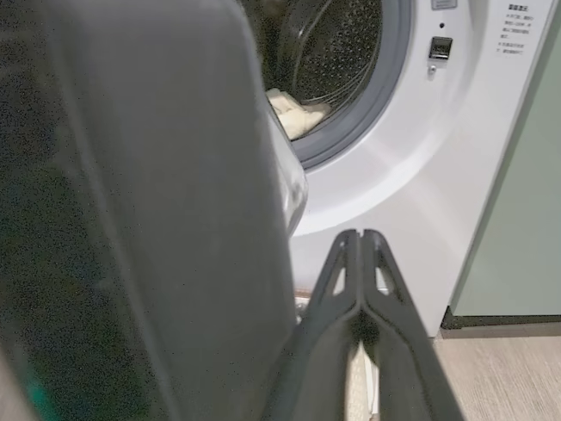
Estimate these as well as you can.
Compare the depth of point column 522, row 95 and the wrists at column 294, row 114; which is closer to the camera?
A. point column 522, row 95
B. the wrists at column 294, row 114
A
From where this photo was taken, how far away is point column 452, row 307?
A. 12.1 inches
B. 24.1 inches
B
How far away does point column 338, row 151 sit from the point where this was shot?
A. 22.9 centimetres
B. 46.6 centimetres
B
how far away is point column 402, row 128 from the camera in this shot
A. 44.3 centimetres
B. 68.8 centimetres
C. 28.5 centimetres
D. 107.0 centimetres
A
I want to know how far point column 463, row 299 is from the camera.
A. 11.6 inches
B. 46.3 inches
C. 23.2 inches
C
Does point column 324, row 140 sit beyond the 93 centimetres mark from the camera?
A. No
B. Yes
A
